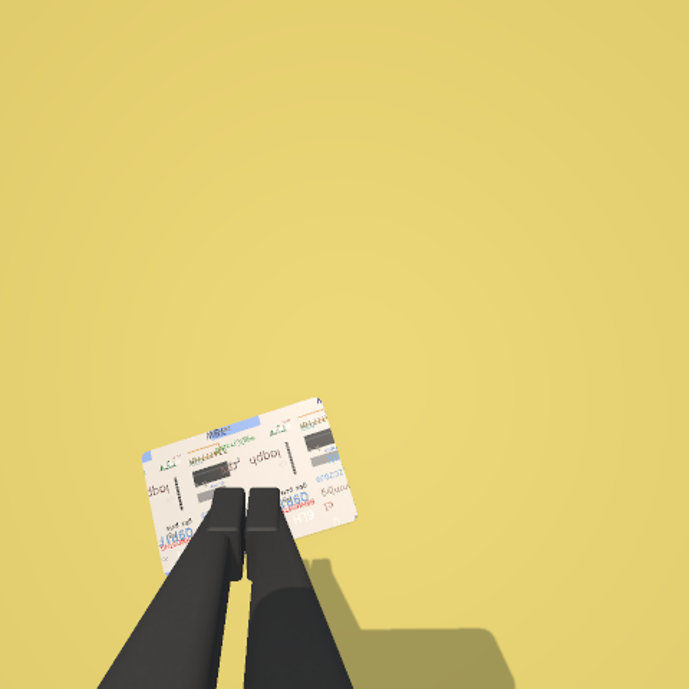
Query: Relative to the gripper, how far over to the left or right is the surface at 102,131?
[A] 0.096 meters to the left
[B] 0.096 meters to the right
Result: A
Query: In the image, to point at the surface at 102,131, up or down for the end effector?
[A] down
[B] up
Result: B
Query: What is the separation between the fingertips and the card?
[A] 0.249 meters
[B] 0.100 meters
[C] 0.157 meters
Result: B
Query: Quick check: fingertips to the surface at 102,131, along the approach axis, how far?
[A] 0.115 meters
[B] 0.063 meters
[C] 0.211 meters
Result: C
